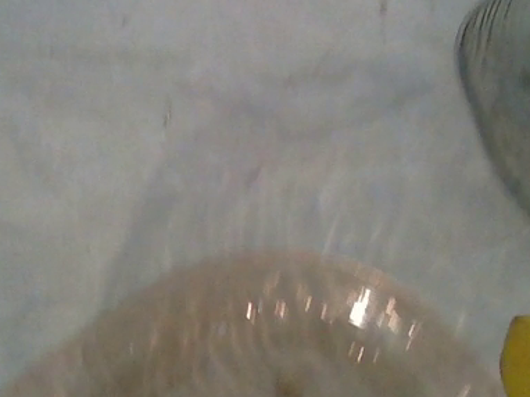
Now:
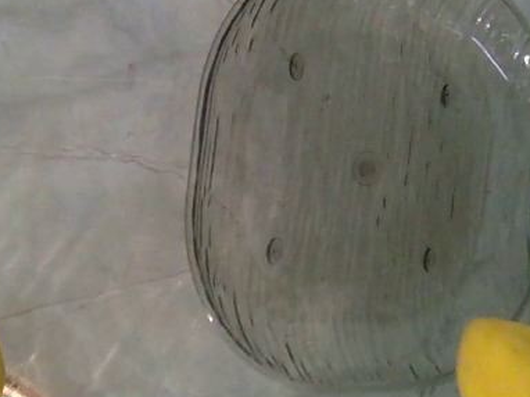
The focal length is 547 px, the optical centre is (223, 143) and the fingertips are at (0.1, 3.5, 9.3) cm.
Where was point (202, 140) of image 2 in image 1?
[481, 127]
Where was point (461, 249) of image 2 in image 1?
out of view
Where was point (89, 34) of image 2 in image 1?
[358, 85]
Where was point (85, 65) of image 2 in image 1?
[361, 104]
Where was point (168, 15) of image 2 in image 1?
[411, 67]
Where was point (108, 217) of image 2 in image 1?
[416, 199]
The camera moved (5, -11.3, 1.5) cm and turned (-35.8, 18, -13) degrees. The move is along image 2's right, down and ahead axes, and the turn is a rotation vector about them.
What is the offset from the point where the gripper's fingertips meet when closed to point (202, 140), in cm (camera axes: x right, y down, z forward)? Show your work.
In image 1: (481, 127)
Lens distortion: small
Without the rotation = (481, 127) rotated by (35.8, -18, 13) degrees = (359, -199)
Disparity in y = -199 − 140 = -339 px
Pixels from centre = -199 − 143 = -342 px
Depth = (focal length × move down − pixels from centre × move ahead) ÷ disparity = (547 × (-11.3) − (-342) × 1.5) ÷ (-339) = (-6181.1 − (-513)) ÷ (-339) = -5668.1 ÷ (-339) = 16.7 cm
Right of the camera = (x − centre x) × depth ÷ focal length = (202 − 223) × 16.7 ÷ 547 = -0.6 cm
Down from the camera = (y − centre y) × depth ÷ focal length = (140 − 143) × 16.7 ÷ 547 = -0.1 cm
From the fingertips = (right, down, depth) − fingertips = (-0.6, -0.1, 16.7) − (0.1, 3.5, 9.3) = (-0.7, -3.6, 7.4) cm
Is that point where the fingertips would close? no
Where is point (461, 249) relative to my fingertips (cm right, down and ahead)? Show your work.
In image 1: out of view, so can't triangulate
Estimated depth ≈ 21.4 cm
Right of the camera = (x − centre x) × depth ÷ focal length = (461 − 223) × 21.4 ÷ 547 = 9.3 cm
Down from the camera = (y − centre y) × depth ÷ focal length = (249 − 143) × 21.4 ÷ 547 = 4.1 cm
From the fingertips = (right, down, depth) − fingertips = (9.3, 4.1, 21.4) − (0.1, 3.5, 9.3) = (9.2, 0.6, 12.1) cm
Is that point where the fingertips would close? no
